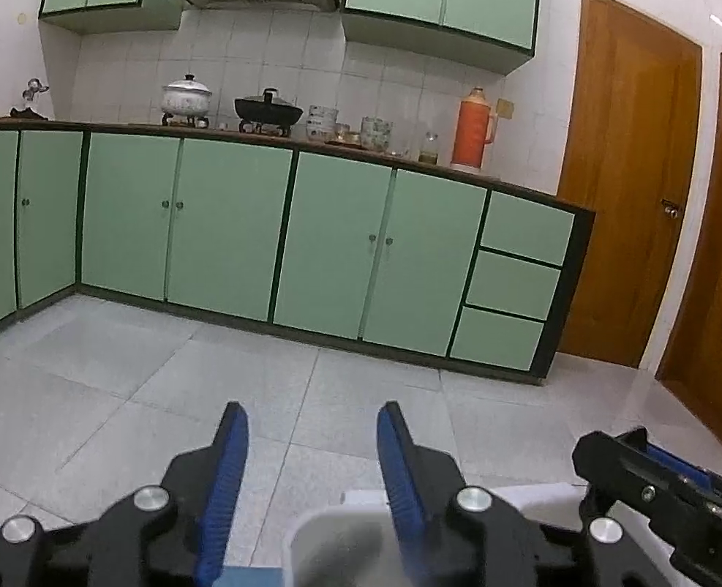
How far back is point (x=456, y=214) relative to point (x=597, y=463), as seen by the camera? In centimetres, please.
approx. 150 centimeters
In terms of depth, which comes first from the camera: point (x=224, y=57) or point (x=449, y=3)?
point (x=449, y=3)
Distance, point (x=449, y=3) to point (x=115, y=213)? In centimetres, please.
approx. 162 centimeters
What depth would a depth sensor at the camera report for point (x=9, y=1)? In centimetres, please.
approx. 127 centimeters
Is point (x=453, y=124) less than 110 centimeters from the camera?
no
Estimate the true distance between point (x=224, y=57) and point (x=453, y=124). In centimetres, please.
approx. 119 centimeters
